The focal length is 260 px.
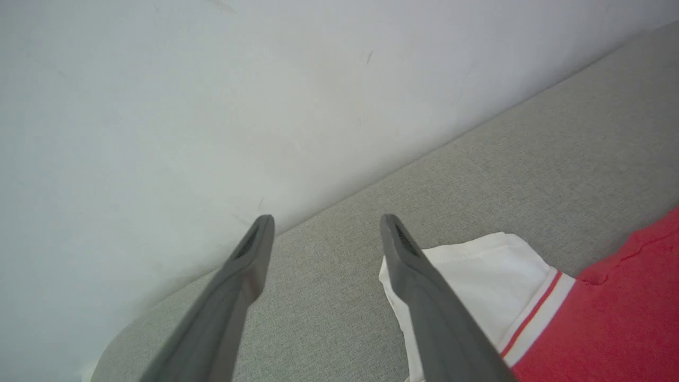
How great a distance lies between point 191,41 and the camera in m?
0.19

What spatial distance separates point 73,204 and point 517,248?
433 mm

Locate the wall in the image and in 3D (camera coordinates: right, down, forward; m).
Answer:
(212,105), at (-0.114, -0.070, 0.234)

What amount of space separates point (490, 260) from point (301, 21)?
10.65 inches

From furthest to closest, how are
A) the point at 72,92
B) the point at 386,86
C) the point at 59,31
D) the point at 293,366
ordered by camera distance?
the point at 386,86, the point at 293,366, the point at 72,92, the point at 59,31

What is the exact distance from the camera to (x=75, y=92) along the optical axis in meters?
0.19

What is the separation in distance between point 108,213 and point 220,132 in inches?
6.04

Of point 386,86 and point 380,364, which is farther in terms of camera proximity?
point 386,86

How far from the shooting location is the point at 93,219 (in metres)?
0.27

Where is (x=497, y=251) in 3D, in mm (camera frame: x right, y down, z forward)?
(151, 65, 244)

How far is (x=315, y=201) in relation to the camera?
39.2 cm

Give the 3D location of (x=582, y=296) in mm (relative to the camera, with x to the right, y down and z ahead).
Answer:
(201, 94, 204)

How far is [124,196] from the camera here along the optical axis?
0.26 meters

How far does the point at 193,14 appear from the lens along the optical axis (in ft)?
0.60

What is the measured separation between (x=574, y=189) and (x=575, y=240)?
0.06m

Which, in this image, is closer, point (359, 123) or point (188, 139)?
point (188, 139)

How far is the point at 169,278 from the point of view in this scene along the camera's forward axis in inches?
15.08

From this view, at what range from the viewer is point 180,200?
0.29 metres

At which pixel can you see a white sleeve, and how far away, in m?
(477,265), 0.242 m
